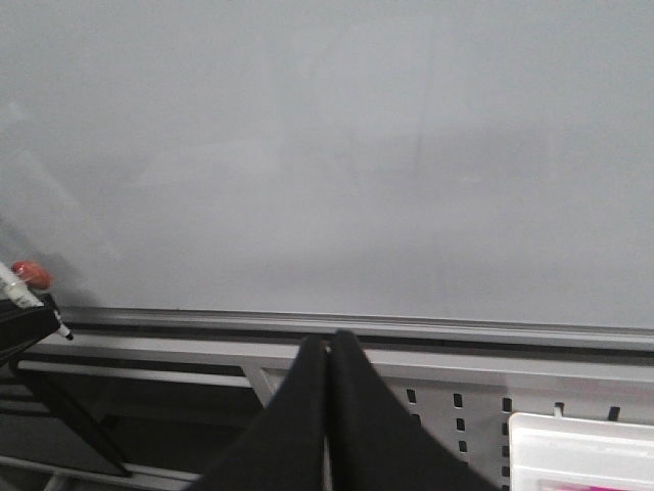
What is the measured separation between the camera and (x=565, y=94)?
22.8cm

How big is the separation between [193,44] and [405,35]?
105 millimetres

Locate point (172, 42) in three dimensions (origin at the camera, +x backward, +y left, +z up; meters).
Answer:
(-0.252, 0.079, 0.096)

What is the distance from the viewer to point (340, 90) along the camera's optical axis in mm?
250

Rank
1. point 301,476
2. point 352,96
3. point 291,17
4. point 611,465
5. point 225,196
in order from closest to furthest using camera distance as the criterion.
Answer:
1. point 301,476
2. point 291,17
3. point 352,96
4. point 225,196
5. point 611,465

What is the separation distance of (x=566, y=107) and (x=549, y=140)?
0.019 metres

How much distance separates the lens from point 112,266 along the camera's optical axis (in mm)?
393

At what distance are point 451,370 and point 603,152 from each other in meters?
0.208

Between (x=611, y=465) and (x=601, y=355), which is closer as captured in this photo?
(x=601, y=355)

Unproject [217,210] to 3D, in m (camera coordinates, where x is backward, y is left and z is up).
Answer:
(-0.328, 0.075, 0.016)

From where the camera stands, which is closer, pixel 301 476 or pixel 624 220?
pixel 301 476

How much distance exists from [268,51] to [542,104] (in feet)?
0.433

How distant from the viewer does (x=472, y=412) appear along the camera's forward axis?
0.442m

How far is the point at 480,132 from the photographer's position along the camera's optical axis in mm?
250

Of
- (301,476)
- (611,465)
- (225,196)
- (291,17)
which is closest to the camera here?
(301,476)

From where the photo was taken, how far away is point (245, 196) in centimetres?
31.4

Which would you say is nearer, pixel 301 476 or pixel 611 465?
pixel 301 476

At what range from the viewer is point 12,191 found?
1.171 feet

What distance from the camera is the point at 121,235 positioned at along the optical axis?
36.5 cm

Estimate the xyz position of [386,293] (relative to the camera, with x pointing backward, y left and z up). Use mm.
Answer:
(-348, -39, -41)

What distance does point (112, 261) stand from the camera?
38.8 cm

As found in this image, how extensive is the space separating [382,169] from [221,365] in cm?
28.8
